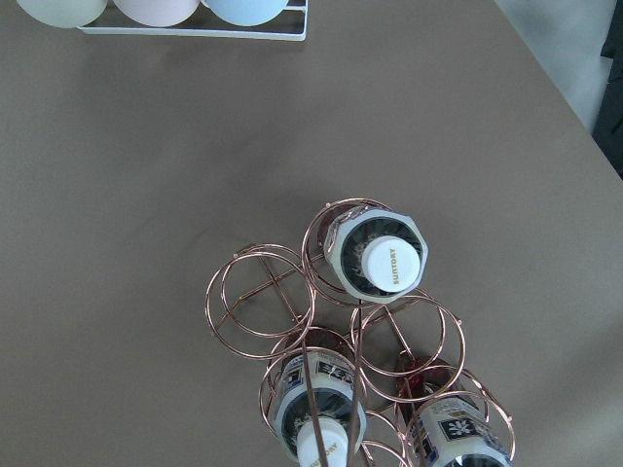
Tell me the distance from the viewpoint to the spot at x=226, y=61. I need it in cm. Reply in plain English.
In camera coordinates, the spot at x=226, y=61 has a depth of 45.2 cm.

For the log: distance between the spot at x=257, y=305 and the spot at x=255, y=343? I need it in cm. Reply in plain English.
The spot at x=255, y=343 lies at a distance from the spot at x=257, y=305 of about 4.0 cm.

Find the depth of the spot at x=255, y=343. I need it in cm. Reply in plain English.
Seen from the camera, the spot at x=255, y=343 lies at a depth of 47.1 cm.

